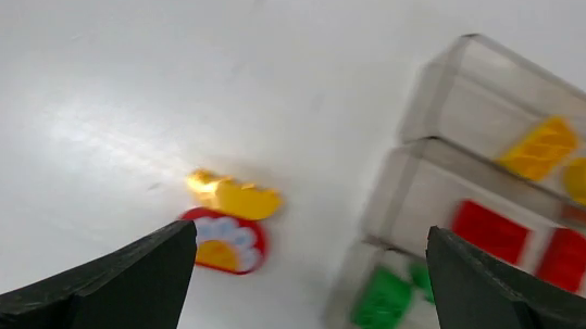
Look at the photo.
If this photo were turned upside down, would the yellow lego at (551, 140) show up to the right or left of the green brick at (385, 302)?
Left
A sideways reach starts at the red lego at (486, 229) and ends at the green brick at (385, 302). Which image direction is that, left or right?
Left
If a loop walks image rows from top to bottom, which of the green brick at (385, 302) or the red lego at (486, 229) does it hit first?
The red lego
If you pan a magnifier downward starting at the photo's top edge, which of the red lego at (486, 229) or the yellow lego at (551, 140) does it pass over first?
The yellow lego
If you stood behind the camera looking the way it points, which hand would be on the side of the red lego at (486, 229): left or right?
Right
